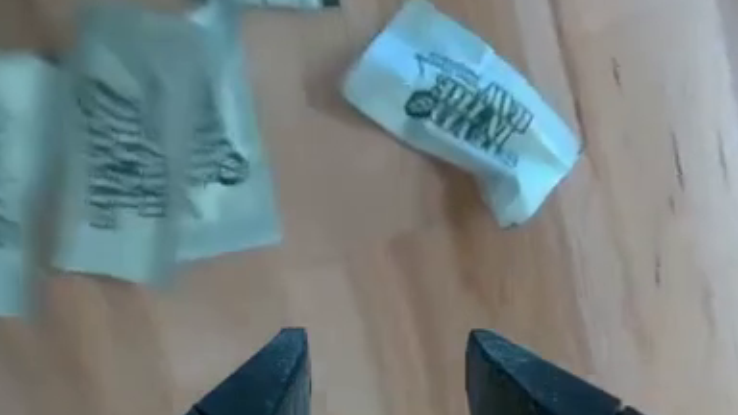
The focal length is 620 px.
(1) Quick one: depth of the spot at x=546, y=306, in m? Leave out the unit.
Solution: 0.175
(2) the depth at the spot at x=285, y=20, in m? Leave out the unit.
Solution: 0.156
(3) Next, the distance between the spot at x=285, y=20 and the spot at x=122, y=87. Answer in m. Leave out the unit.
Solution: 0.043
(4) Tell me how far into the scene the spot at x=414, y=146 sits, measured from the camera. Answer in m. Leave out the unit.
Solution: 0.164
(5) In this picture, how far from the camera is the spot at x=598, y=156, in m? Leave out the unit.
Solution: 0.175
